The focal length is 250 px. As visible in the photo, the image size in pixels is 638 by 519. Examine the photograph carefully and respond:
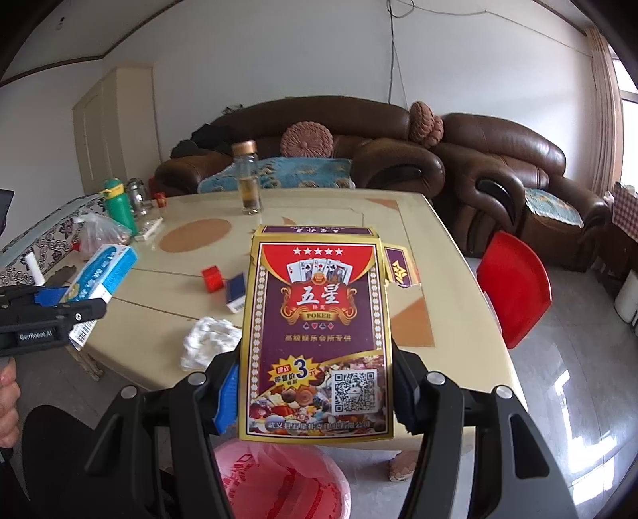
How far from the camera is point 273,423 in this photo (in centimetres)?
7.5

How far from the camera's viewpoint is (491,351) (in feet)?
0.812

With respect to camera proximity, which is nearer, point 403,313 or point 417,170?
point 403,313

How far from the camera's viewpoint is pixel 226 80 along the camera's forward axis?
5.480ft

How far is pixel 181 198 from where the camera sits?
0.924m

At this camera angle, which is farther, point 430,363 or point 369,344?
point 430,363

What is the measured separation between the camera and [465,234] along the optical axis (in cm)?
120.0

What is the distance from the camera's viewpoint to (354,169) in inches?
47.06

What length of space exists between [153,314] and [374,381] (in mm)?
382

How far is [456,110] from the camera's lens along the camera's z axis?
1444 mm

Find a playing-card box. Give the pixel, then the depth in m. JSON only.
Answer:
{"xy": [319, 334], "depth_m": 0.090}

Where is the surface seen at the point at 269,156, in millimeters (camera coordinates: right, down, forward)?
(-340, -834, 1646)

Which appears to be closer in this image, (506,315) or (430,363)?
(430,363)

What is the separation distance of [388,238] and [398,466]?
1.689 ft

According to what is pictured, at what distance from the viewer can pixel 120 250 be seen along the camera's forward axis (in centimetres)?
18.5

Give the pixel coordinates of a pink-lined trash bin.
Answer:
(279, 483)

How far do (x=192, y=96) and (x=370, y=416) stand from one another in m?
2.812

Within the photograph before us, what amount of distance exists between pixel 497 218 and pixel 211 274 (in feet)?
4.633

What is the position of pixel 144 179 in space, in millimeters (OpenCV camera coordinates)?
(-1928, -1010, 2119)
